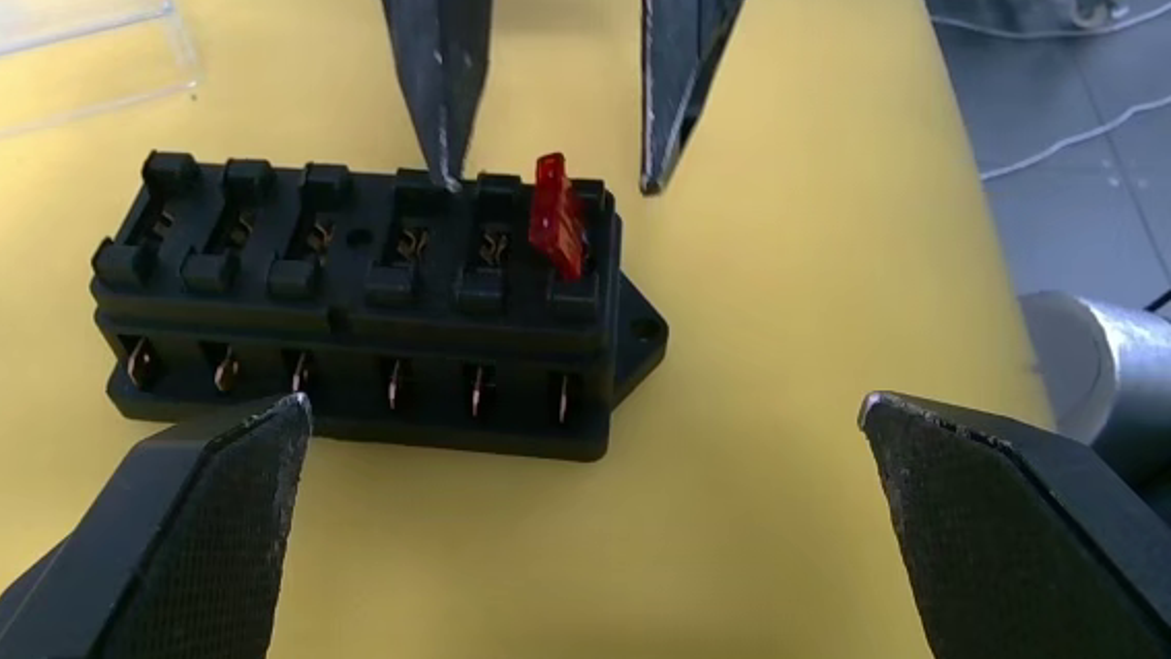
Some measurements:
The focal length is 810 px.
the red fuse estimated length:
2 cm.
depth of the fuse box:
14 cm.
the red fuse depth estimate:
14 cm.
